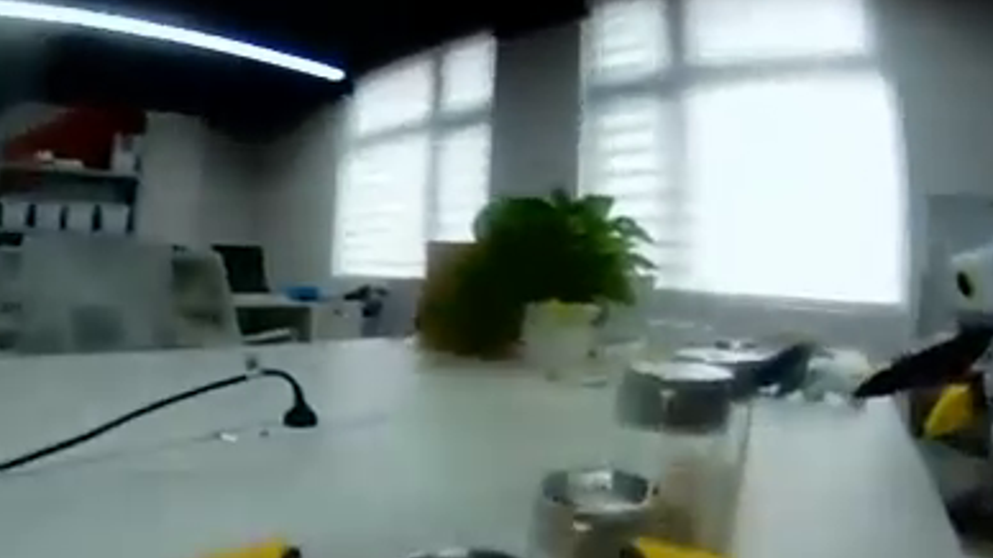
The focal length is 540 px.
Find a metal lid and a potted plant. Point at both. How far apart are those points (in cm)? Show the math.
Metal lid: at (674, 398), depth ≈ 22.2 cm
Potted plant: at (561, 247), depth ≈ 104.9 cm
Difference across the image ≈ 20.0 cm
Depth difference = 104.9 - 22.2 = 82.7 cm
Total distance = √(difference across the image² + depth difference²) = √(20.0² + 82.7²) = 85.1 cm
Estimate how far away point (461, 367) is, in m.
1.04
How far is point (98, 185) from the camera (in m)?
4.00
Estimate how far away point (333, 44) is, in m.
4.04
